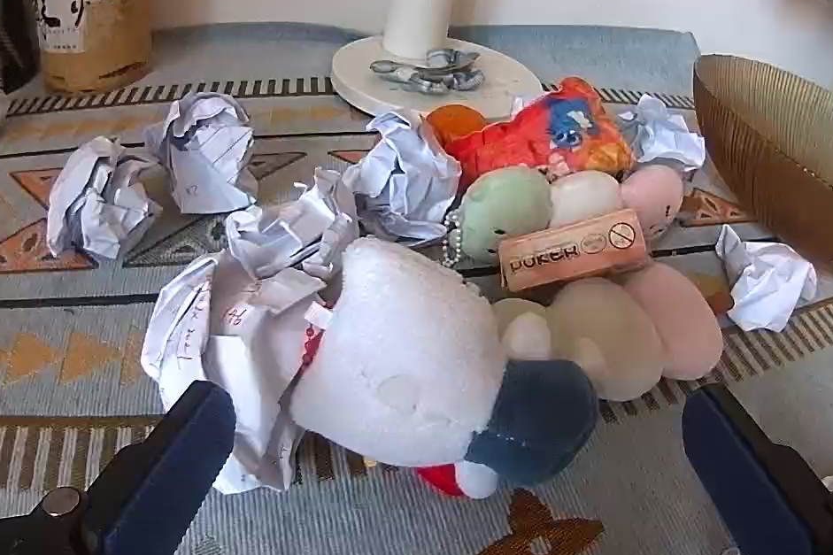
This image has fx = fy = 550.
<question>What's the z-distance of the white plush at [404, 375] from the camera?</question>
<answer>12.6 centimeters</answer>
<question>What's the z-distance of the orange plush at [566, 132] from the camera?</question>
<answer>25.8 centimeters</answer>
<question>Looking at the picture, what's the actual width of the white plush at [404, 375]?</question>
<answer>4.5 centimeters</answer>
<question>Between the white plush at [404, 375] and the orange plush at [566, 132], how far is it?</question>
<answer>16.9 centimeters</answer>
